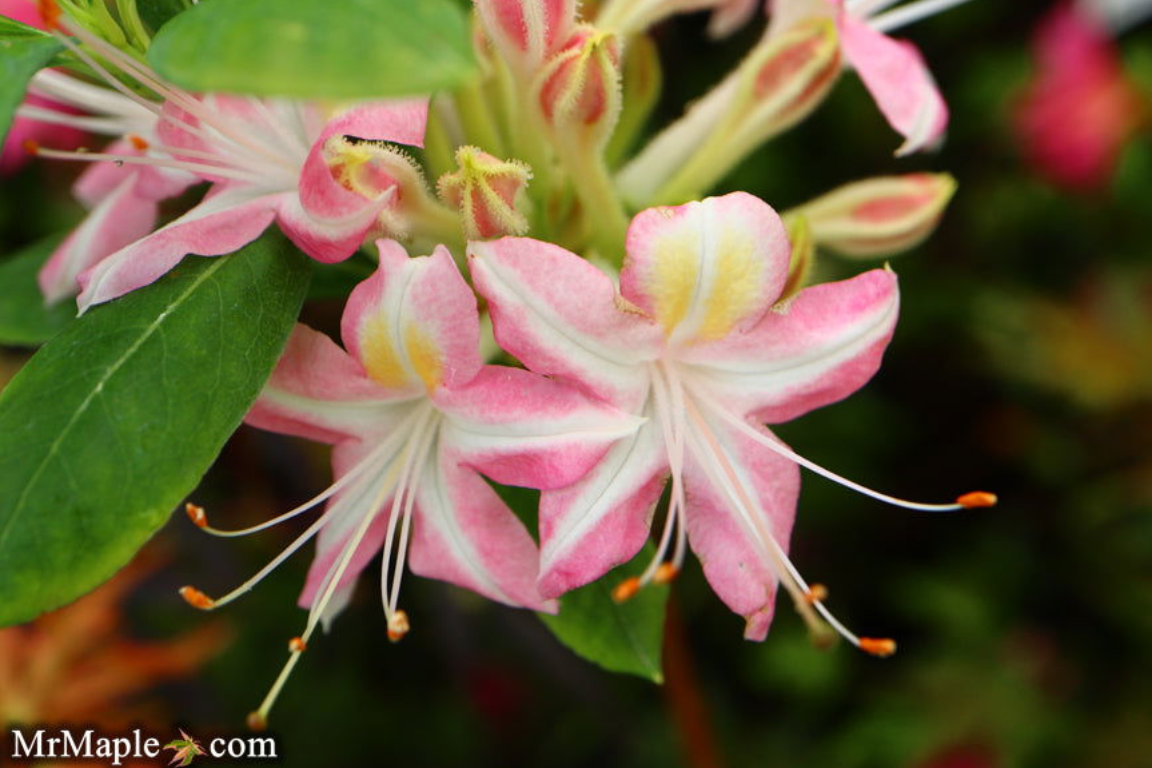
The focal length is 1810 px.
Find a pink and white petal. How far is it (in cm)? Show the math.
Position in the image: (741, 521)
Endpoints: (728, 428), (754, 639)
Span in pixels = sqrt((754 - 728)**2 + (639 - 428)**2) = 213 px
Actual span ~ 2.2 cm
Distance = focal length * actual span / span in pixels = 1810 * 2.2 / 213 = 18.7 cm
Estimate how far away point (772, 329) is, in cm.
18.0
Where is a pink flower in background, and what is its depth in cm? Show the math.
Position in the image: (422, 445)
Endpoints: (398, 637), (442, 249)
Span in pixels = sqrt((442 - 398)**2 + (637 - 249)**2) = 390 px
Actual span ~ 3.9 cm
Distance = focal length * actual span / span in pixels = 1810 * 3.9 / 390 = 18.1 cm
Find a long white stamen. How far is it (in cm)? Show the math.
Position in the image: (824, 470)
Endpoints: (714, 412), (968, 508)
Span in pixels = sqrt((968 - 714)**2 + (508 - 412)**2) = 272 px
Actual span ~ 2.7 cm
Distance = focal length * actual span / span in pixels = 1810 * 2.7 / 272 = 18.0 cm
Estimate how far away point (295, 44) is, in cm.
13.6
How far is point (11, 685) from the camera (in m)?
0.245
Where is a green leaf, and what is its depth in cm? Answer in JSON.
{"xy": [112, 429], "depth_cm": 16.4}
